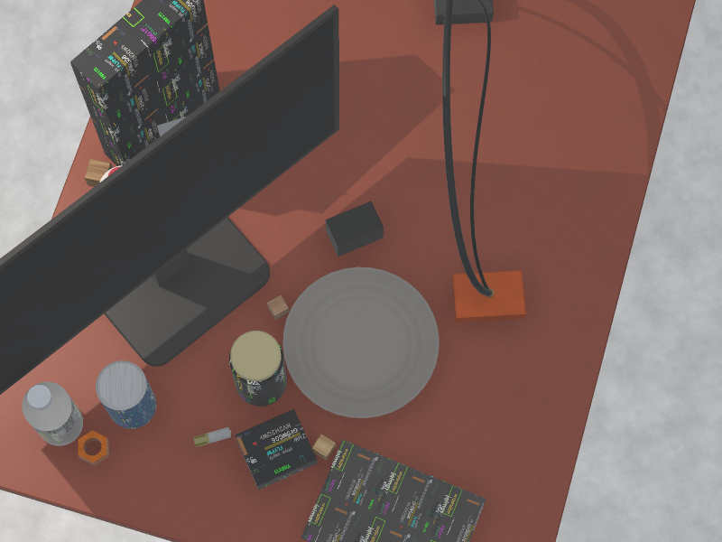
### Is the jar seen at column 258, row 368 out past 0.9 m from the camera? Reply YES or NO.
YES

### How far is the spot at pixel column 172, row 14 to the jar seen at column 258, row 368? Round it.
About 0.5 m.

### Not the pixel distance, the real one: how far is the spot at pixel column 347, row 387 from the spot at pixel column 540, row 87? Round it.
My estimate is 0.5 m.

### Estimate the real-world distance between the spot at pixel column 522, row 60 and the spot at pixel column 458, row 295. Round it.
About 0.4 m.

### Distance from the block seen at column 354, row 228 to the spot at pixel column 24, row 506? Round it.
Straight line: 1.1 m.

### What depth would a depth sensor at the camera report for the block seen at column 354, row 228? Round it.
2.2 m or so.

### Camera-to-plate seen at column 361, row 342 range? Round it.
Approximately 2.2 m.

